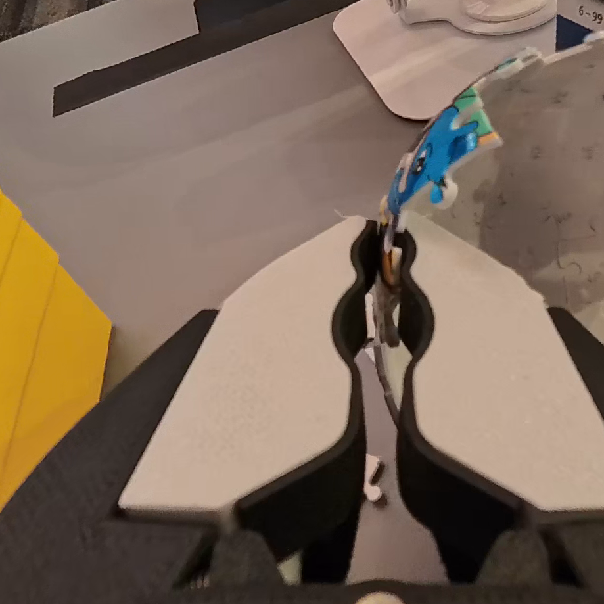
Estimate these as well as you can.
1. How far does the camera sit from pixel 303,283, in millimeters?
102 mm
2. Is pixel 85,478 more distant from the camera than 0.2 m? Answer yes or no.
no
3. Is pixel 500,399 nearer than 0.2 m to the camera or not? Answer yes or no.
yes
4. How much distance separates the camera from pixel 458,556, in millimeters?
181 mm
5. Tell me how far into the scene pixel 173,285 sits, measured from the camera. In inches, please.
11.8 in
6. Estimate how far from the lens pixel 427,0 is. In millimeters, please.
364 mm
